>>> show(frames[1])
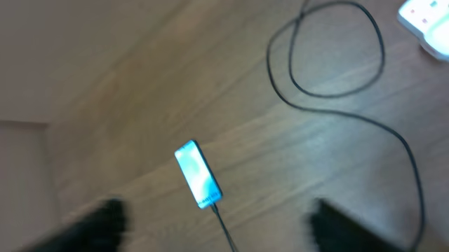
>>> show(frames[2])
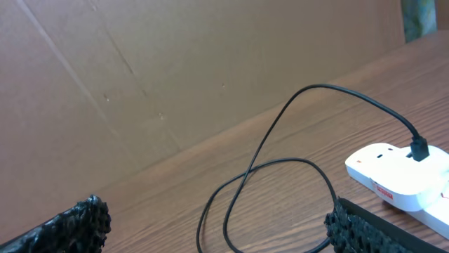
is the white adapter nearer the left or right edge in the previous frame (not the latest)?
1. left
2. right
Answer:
2
